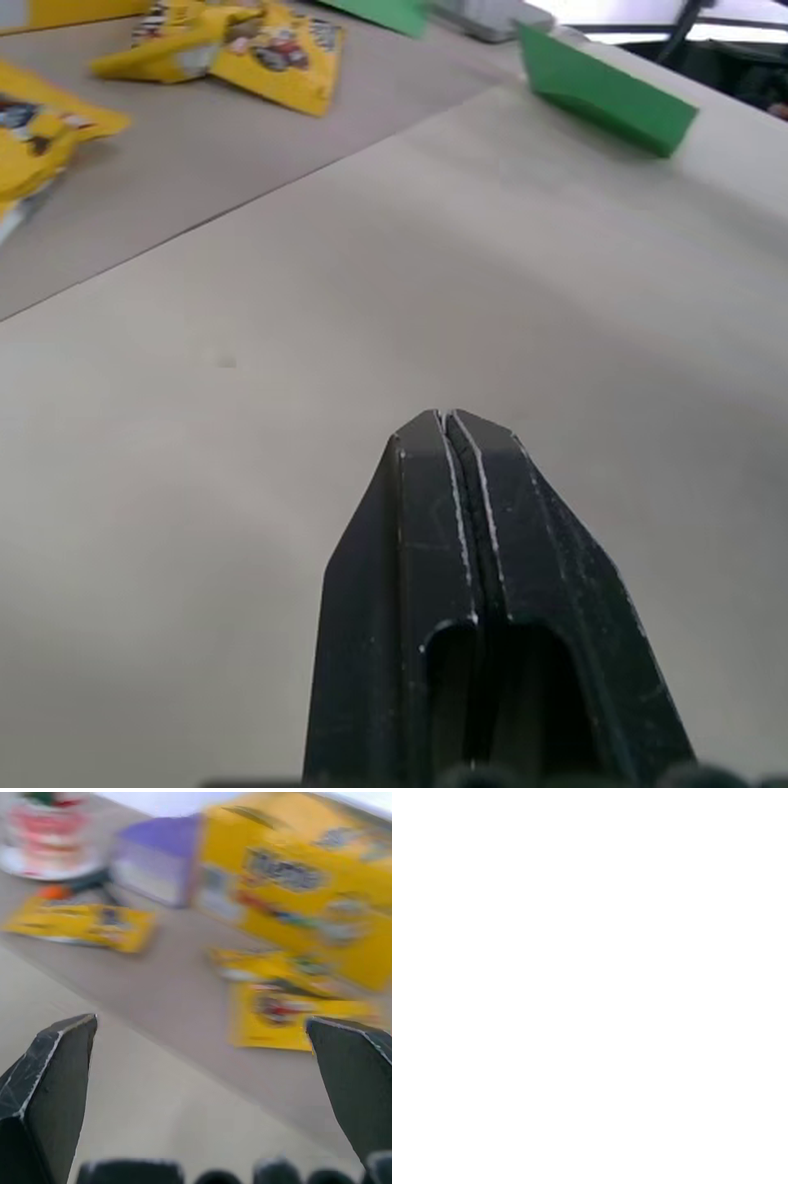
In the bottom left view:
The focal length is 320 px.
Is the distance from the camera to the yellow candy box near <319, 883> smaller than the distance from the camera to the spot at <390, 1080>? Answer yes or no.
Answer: No.
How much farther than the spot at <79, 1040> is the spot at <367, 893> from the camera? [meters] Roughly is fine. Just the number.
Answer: 0.20
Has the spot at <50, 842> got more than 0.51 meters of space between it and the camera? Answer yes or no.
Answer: No.
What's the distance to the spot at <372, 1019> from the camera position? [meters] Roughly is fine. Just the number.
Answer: 0.28
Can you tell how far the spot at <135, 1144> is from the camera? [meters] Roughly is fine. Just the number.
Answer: 0.18
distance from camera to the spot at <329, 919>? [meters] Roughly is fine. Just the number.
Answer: 0.32
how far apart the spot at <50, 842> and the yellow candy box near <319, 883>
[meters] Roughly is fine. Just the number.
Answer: 0.30
